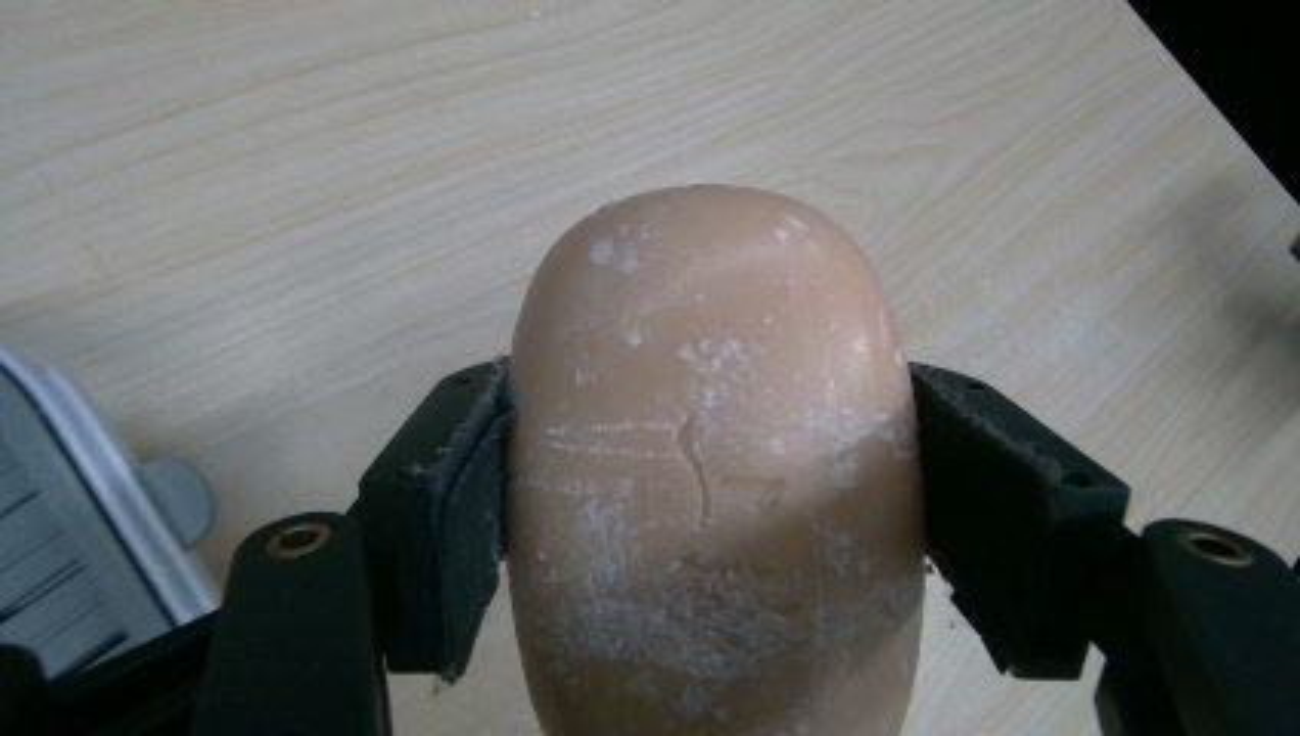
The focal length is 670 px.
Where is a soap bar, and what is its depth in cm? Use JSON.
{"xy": [715, 535], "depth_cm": 7.8}
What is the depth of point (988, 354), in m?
0.276
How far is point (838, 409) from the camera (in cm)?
8.1
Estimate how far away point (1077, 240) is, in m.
0.317
